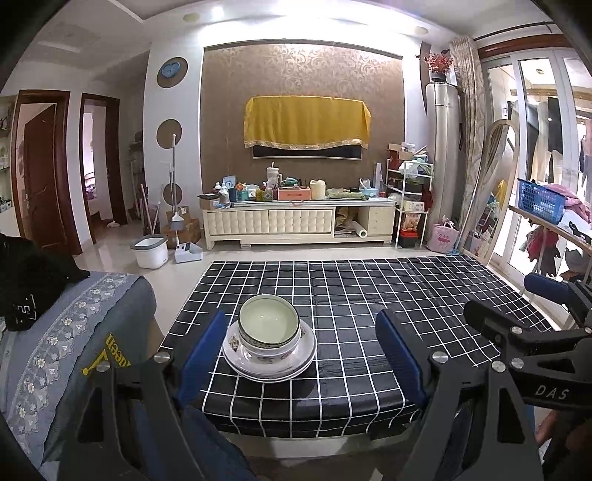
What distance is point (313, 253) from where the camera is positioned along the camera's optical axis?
1.869m

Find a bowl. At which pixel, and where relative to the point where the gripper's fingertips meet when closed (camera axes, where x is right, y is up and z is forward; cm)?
(268, 324), offset (-5.2, -9.2, 23.2)

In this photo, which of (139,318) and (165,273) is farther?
(165,273)

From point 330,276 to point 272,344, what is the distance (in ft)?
1.397

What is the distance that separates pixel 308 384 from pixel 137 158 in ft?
11.926

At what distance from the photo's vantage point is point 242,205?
1.789m

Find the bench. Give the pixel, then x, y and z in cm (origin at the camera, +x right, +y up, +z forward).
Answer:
[370, 296], at (20.3, -13.6, 61.5)

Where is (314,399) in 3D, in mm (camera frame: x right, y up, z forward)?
(26, -258, 325)

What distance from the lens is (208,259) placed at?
1.742 meters

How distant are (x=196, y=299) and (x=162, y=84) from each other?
7.684 feet

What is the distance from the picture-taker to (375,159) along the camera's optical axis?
2.049 meters

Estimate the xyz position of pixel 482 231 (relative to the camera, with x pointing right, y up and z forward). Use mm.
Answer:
(2220, 202, 2078)

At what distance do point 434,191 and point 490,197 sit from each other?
41.54 inches

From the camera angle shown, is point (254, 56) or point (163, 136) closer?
point (254, 56)

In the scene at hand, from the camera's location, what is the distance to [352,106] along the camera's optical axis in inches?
70.17

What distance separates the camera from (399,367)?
0.090 m

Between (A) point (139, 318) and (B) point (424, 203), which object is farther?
(B) point (424, 203)

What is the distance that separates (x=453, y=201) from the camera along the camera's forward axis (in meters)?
1.871

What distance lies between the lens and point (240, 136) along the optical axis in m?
1.895
